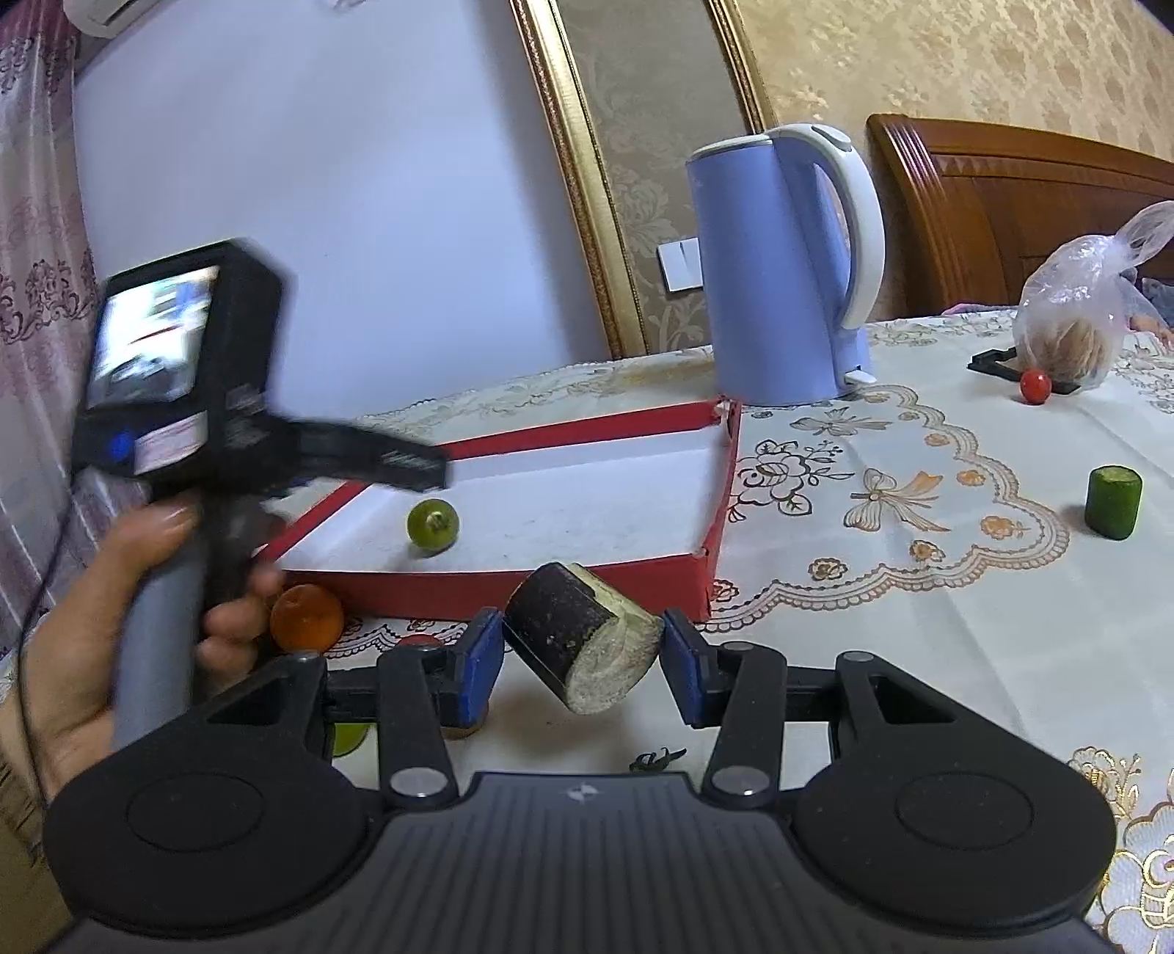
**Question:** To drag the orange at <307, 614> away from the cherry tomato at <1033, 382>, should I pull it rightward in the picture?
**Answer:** No

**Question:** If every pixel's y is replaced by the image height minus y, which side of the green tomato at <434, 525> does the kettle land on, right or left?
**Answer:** Right

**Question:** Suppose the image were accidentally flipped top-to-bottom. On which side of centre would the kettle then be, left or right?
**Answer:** Right

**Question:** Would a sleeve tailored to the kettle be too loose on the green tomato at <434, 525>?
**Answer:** Yes

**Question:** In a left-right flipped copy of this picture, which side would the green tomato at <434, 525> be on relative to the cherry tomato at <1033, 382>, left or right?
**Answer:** Right

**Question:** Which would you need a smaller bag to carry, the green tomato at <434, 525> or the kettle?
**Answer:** The green tomato

